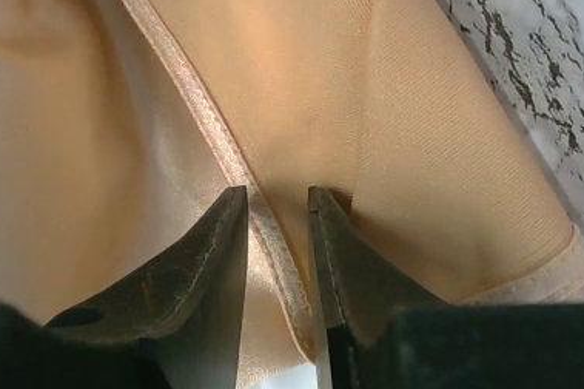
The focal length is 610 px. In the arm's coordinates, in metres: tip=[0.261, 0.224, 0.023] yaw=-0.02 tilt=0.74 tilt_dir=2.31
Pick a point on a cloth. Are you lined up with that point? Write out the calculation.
Cloth: at (162, 6)
Where the gripper would land if lowered vertically: (284, 196)
Offset right in the picture ≈ -0.035 m
Offset up in the picture ≈ 0.044 m
Picture right, in the arm's axes = (cos(yaw), sin(yaw)) = (cos(-0.02), sin(-0.02)) = (1.000, -0.020)
Picture up, in the arm's axes = (-sin(yaw), cos(yaw)) = (0.020, 1.000)
Move = offset right × picture right + offset up × picture up = -0.035 × (1.000, -0.020) + 0.044 × (0.020, 1.000) = (-0.034, 0.045) m
New position = tip + move = (0.261, 0.224) + (-0.034, 0.045) = (0.227, 0.269) m
Distance to move = √((-0.034)² + 0.045²) = 0.056 m
Lined up (within 0.02 m)? 0.056 ≥ 0.02, so no
